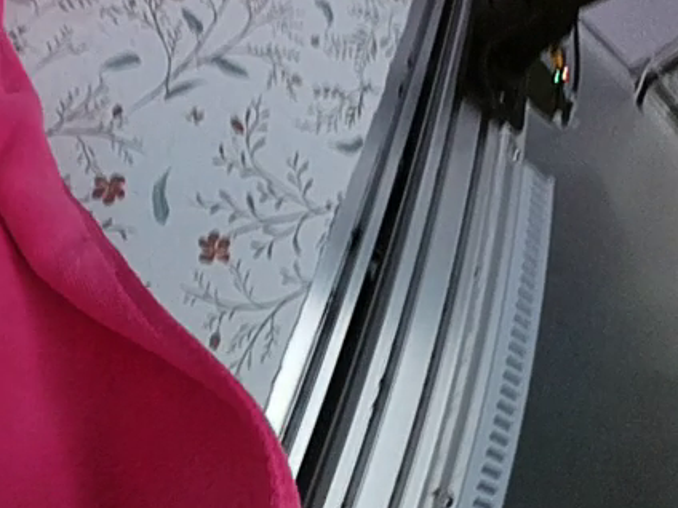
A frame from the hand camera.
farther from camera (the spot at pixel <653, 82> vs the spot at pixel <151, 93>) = spot at pixel <653, 82>
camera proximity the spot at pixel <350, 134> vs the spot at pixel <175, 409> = spot at pixel <175, 409>
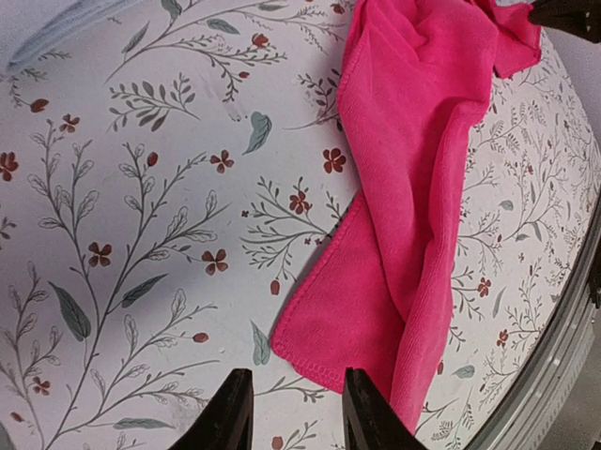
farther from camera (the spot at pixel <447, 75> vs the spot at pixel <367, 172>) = spot at pixel <447, 75>
